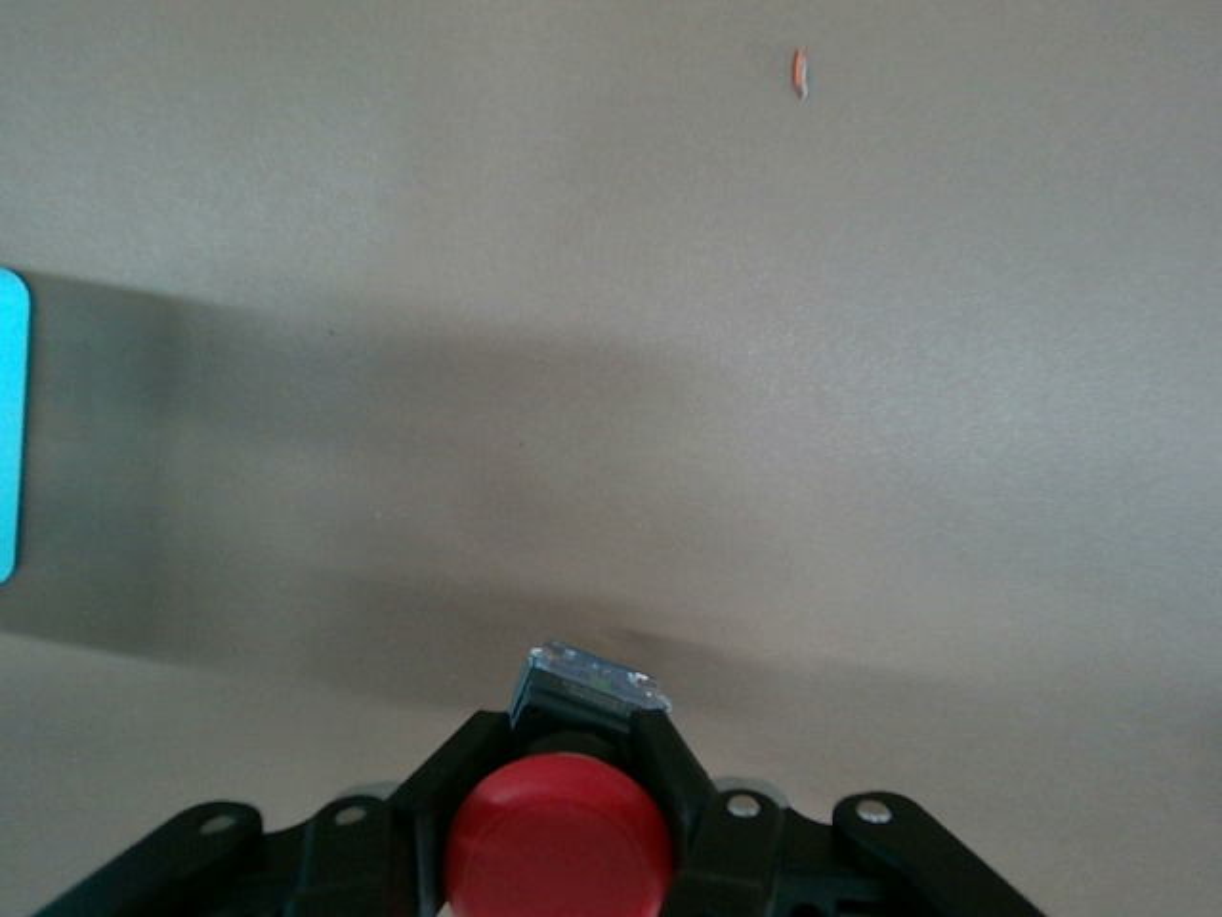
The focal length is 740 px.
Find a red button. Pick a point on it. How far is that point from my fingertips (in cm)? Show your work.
Where the fingertips would meet: pixel (570, 746), depth ≈ 16.4 cm
Red button: pixel (558, 835), depth ≈ 11.4 cm
Forward = object depth − fingertip depth = 11.4 − 16.4 = -5.0 cm
Right of the fingertips ≈ 0.1 cm
Down from the fingertips ≈ -0.5 cm
Straight-line distance = √(forward² + right² + down²) = √((-5.0)² + 0.1² + (-0.5)²) = 5.0 cm
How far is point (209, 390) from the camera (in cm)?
21.4
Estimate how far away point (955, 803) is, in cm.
22.4
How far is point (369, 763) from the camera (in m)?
0.229
